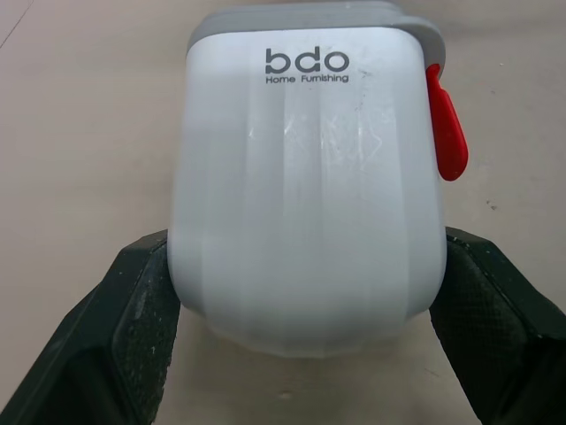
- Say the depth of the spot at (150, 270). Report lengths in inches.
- 2.9 in
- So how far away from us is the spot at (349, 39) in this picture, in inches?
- 3.2 in
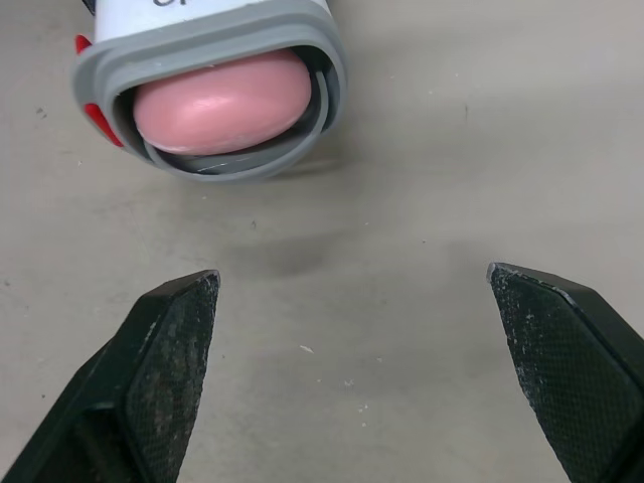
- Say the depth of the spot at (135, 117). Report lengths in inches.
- 3.9 in
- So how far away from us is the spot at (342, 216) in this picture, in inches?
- 5.2 in
